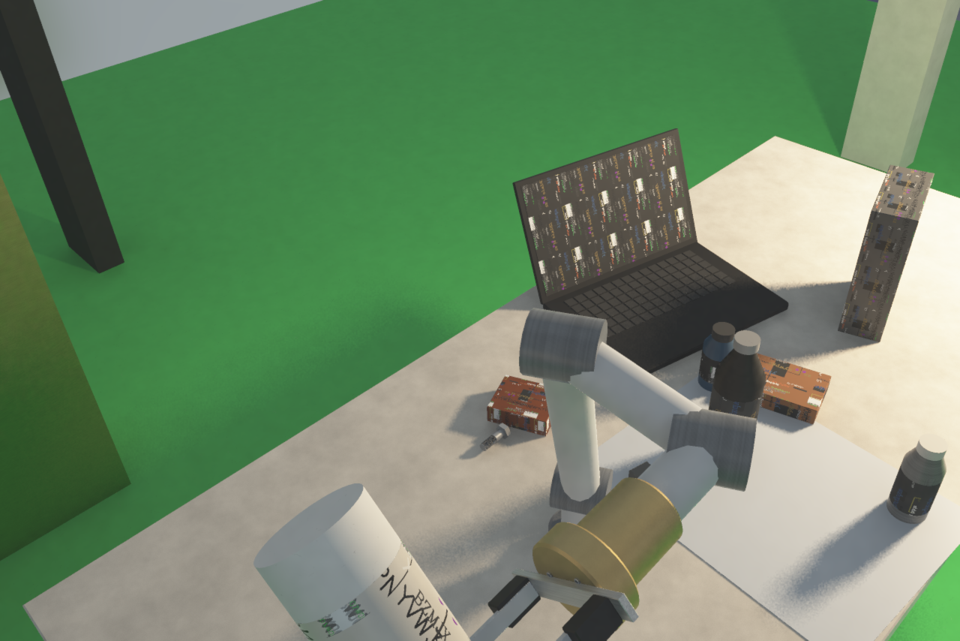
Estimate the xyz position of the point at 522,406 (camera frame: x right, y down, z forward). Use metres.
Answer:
(0.058, 0.117, 1.180)

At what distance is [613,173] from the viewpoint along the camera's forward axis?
140.8cm

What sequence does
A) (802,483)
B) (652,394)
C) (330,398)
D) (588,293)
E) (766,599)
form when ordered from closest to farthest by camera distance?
(652,394) < (766,599) < (802,483) < (588,293) < (330,398)

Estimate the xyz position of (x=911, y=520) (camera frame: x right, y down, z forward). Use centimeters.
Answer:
(51.3, 23.7, 103.2)

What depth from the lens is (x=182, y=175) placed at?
3.76m

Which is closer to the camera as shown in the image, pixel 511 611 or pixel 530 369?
pixel 511 611

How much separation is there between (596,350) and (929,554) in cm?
59.7

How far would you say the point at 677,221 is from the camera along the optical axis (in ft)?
4.87

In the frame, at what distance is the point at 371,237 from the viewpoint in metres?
3.31

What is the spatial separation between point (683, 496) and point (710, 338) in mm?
614

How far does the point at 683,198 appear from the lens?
1.48 m

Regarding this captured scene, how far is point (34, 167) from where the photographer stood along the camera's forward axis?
3867 millimetres

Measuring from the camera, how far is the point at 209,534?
1062 millimetres

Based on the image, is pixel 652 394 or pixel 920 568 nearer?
pixel 652 394

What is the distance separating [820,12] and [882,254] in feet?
14.53

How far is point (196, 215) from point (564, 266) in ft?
8.13

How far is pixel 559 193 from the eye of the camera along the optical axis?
1367 millimetres
